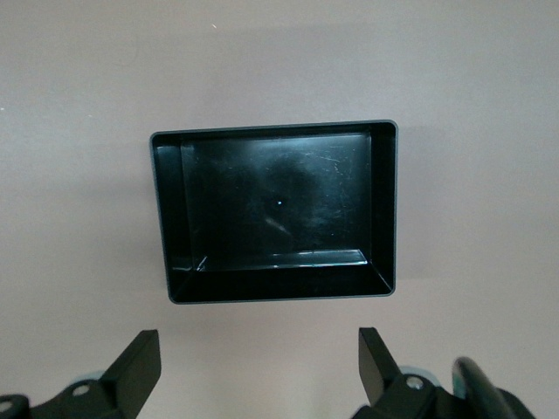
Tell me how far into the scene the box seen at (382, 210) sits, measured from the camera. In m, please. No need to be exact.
0.51m
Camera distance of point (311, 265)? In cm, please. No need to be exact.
57cm
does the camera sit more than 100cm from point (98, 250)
no
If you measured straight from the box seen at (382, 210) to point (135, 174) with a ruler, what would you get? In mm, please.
399mm
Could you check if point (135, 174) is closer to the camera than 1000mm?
yes
